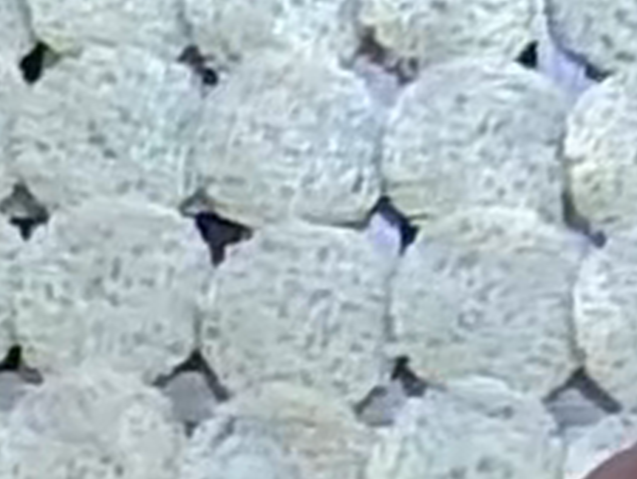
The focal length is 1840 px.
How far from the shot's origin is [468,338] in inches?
27.51

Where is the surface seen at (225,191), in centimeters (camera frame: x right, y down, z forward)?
(-3.7, -1.9, 72.6)

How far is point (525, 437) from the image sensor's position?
681mm

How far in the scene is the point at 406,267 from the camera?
710 mm

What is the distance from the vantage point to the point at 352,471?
0.678 m

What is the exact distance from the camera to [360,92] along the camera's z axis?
2.431 ft

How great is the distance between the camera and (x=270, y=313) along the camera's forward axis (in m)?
0.703

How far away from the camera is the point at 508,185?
723mm

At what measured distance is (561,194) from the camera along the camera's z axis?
72.1 centimetres

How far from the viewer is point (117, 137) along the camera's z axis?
28.91 inches

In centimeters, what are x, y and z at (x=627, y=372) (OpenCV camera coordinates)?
(11.4, 5.0, 69.0)
